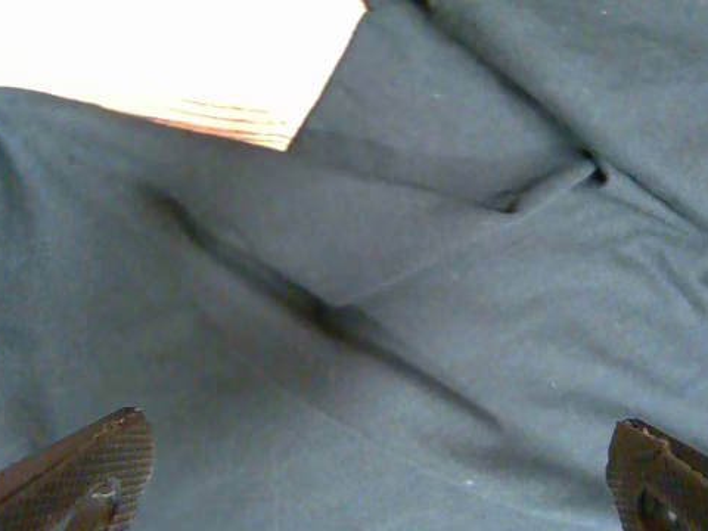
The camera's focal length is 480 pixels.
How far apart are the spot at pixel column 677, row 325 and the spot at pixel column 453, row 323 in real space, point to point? Approx. 13.0 centimeters.
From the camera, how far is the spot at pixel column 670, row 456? Approx. 7.3 centimeters.
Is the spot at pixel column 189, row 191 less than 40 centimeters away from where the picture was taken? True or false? True.
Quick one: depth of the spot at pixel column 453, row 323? Approx. 24.9 centimeters.
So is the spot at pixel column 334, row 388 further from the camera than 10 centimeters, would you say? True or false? True.
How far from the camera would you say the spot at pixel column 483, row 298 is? Approx. 24.8 centimeters.
